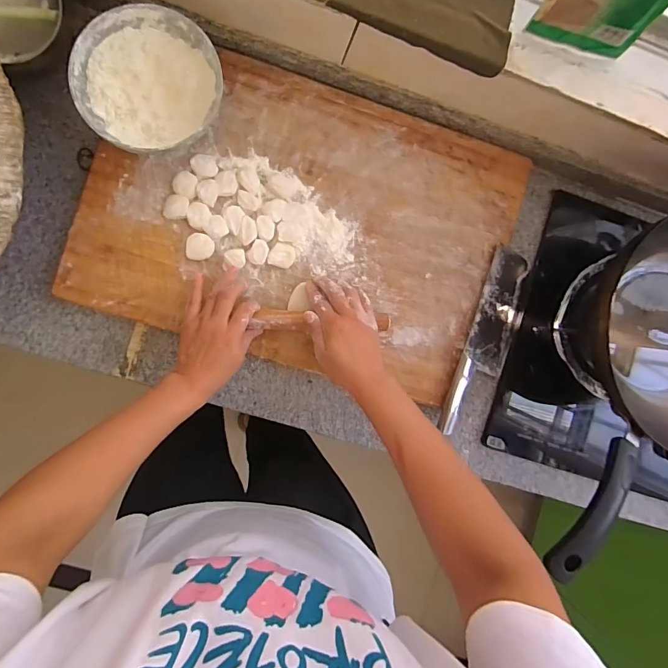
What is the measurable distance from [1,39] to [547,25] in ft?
2.192

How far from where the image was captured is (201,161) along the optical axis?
507mm

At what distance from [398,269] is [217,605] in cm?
43.4

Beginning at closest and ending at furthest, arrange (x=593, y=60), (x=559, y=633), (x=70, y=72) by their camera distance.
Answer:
(x=559, y=633)
(x=70, y=72)
(x=593, y=60)

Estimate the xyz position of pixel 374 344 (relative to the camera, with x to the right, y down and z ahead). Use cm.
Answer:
(4.7, 0.9, 51.1)

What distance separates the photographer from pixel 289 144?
52.8 cm

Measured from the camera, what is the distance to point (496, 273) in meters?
0.596

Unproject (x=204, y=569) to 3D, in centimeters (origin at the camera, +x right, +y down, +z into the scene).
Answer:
(-10.6, 18.5, 33.7)

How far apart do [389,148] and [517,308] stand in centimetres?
30.4

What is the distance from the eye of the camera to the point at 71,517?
0.353m

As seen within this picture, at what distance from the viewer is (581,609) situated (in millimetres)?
1058

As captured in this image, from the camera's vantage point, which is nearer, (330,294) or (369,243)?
(330,294)

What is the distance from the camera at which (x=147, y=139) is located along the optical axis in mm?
466

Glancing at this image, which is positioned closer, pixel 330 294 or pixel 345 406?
pixel 330 294

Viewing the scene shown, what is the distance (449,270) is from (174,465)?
0.602 metres

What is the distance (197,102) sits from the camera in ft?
1.523

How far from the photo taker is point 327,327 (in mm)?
499

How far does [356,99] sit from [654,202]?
19.05 inches

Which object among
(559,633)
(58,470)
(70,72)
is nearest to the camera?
(559,633)

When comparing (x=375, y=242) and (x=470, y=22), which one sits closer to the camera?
(x=470, y=22)

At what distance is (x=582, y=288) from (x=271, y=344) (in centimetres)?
47.5

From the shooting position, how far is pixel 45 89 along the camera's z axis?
48.7cm

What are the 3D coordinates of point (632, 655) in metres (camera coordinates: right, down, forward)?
(0.625, 0.673, 1.003)
